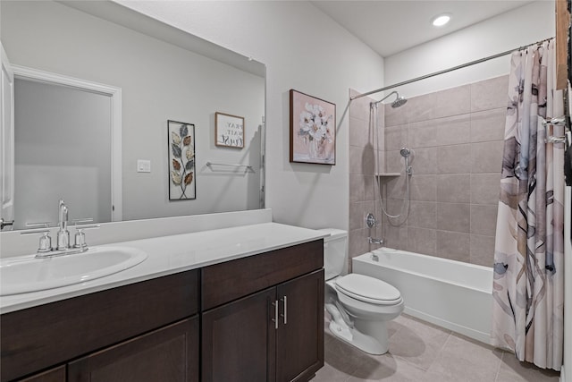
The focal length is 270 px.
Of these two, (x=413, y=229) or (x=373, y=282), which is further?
(x=413, y=229)

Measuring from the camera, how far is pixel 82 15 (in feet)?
3.86

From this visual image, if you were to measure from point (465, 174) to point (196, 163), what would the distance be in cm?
240

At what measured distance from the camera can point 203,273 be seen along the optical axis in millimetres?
1003

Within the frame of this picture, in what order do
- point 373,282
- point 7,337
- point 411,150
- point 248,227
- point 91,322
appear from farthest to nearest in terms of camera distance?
point 411,150
point 373,282
point 248,227
point 91,322
point 7,337

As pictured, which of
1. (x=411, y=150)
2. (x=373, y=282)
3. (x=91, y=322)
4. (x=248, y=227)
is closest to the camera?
(x=91, y=322)

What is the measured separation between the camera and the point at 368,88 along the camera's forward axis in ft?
9.47

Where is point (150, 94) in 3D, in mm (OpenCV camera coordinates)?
(-689, -491, 1369)

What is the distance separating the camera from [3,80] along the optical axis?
0.99m

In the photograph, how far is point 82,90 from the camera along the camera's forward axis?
1178 mm

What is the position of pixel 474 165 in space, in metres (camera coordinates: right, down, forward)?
(1.72, -0.24, 2.46)

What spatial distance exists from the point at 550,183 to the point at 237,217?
1.93 m

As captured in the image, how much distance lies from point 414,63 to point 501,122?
3.50ft

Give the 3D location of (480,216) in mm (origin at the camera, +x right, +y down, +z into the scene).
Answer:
(1761, 235, 2438)

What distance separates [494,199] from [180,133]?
102 inches

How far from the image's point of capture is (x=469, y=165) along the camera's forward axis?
98.0 inches

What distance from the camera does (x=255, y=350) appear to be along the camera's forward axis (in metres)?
1.19

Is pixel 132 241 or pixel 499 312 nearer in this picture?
pixel 132 241

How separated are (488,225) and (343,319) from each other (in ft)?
5.10

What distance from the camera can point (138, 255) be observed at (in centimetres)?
101

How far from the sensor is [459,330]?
6.81 ft

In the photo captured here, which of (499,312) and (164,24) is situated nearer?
(164,24)

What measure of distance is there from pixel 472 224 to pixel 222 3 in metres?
2.70
